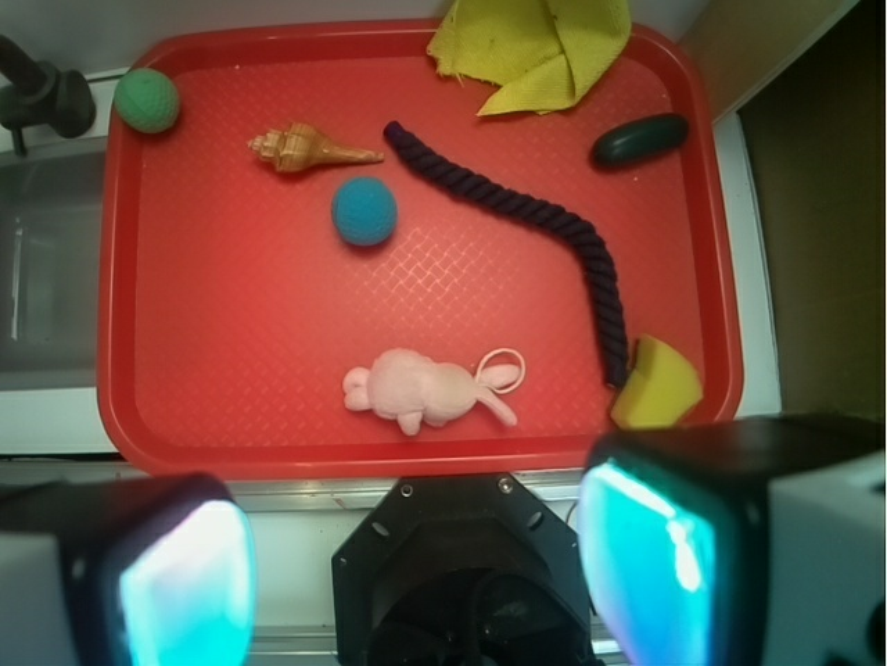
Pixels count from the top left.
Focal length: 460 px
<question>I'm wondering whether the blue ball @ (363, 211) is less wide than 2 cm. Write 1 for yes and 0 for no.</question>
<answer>0</answer>
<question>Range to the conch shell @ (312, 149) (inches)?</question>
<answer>11.2 in.</answer>
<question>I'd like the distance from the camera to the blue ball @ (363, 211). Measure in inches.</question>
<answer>10.9 in.</answer>
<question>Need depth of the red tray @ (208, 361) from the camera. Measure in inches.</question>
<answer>11.4 in.</answer>
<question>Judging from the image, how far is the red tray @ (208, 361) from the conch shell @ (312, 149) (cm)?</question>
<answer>15.0 cm.</answer>
